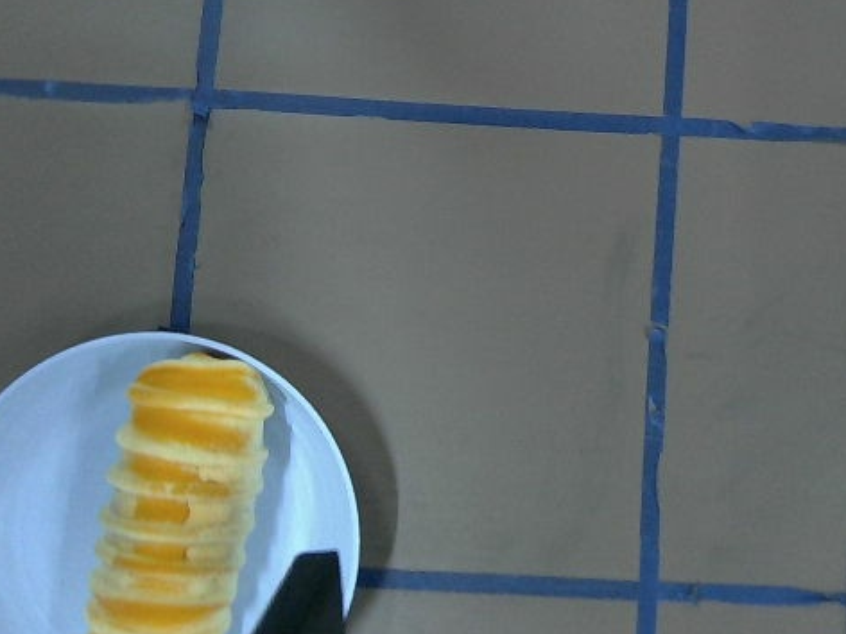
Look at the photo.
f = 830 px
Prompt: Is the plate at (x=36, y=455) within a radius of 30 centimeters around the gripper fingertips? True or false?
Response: false

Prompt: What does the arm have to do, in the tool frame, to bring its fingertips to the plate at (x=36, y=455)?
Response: left by 25.8 centimeters / down by 6.6 centimeters / forward by 24.8 centimeters

